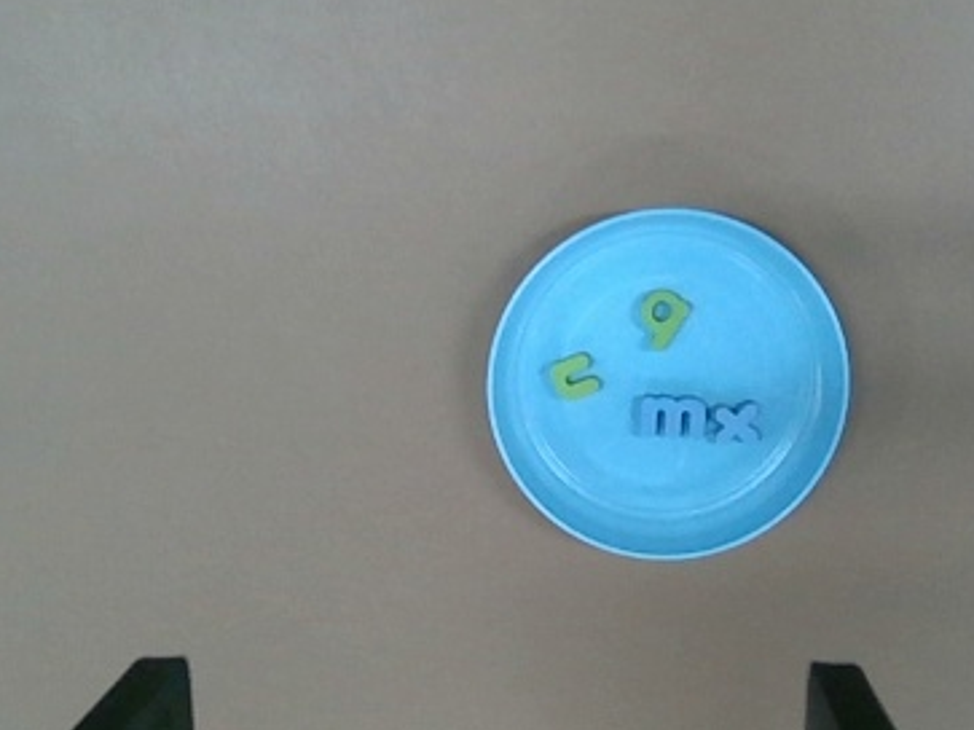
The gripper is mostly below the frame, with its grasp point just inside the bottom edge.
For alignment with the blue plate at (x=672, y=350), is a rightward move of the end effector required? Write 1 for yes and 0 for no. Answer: 1
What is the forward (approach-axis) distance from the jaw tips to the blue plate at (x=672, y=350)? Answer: 43.3 cm
